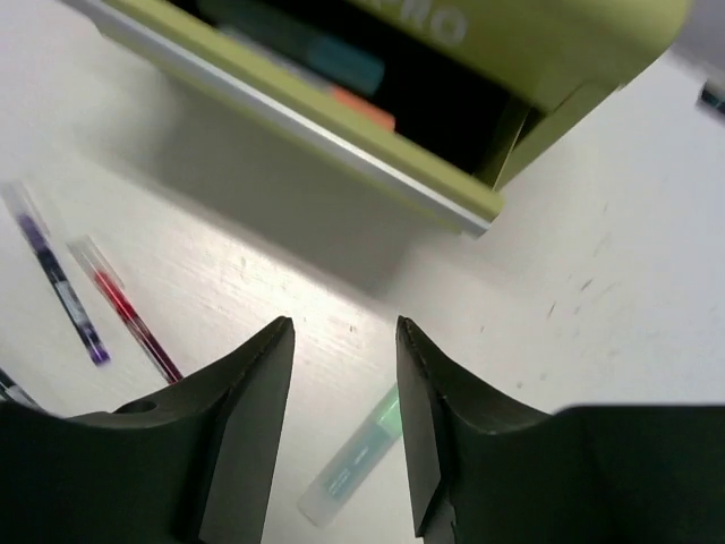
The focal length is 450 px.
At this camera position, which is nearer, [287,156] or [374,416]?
[374,416]

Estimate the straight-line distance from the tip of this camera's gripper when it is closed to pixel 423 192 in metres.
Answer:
0.096

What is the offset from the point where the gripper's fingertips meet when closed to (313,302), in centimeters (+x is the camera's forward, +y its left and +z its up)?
(18.0, 3.0, -0.1)

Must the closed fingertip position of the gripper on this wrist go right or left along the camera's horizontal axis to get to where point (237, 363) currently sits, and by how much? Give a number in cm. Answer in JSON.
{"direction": "left", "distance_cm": 2.3}

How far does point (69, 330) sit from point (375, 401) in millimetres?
213

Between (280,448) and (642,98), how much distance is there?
1.563 feet

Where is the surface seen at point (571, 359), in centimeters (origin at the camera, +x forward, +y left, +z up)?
(36.1, -17.1, -6.6)

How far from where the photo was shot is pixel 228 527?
0.267 ft

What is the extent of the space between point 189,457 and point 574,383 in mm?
359

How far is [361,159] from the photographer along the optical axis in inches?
8.45

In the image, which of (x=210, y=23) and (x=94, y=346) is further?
(x=94, y=346)

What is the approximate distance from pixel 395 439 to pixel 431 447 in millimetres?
253

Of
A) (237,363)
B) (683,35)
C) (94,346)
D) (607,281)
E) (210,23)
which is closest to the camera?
(237,363)

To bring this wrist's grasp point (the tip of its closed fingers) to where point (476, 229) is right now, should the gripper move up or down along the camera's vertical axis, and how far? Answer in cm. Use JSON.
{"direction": "up", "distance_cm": 4.1}

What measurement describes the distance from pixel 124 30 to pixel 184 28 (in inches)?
1.25

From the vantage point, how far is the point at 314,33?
263 mm

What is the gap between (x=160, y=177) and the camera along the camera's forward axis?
0.327 metres

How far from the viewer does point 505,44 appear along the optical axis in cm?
20.6

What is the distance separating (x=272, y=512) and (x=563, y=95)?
11.85 inches

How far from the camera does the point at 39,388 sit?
0.280 m

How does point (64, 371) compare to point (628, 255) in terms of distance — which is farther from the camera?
point (628, 255)

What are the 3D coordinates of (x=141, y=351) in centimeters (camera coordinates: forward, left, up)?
(29.7, 14.9, -4.9)

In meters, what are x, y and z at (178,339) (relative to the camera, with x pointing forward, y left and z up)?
(0.304, 0.127, -0.042)

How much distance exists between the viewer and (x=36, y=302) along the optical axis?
291 mm

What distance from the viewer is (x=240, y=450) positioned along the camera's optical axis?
8.7 centimetres

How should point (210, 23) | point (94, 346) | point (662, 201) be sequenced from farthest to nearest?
1. point (662, 201)
2. point (94, 346)
3. point (210, 23)

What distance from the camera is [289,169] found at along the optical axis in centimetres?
35.0
